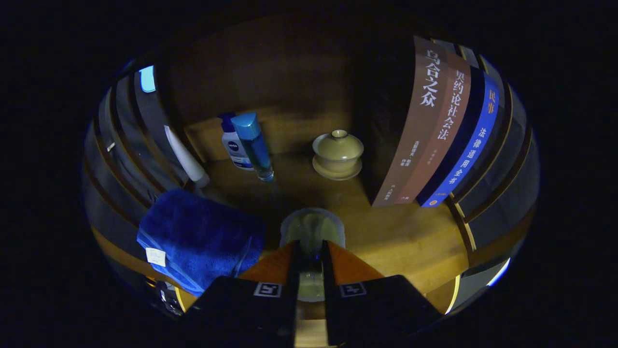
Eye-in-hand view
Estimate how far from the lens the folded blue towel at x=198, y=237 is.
14.1cm.

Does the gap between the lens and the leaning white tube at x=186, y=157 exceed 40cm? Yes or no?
No.

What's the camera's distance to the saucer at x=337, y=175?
25.9cm.

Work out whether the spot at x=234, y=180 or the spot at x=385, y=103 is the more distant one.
The spot at x=234, y=180.

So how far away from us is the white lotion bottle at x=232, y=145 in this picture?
24.7cm.

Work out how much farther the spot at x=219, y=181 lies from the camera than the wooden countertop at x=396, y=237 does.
10.1cm.

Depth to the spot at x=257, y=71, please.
18.6cm.

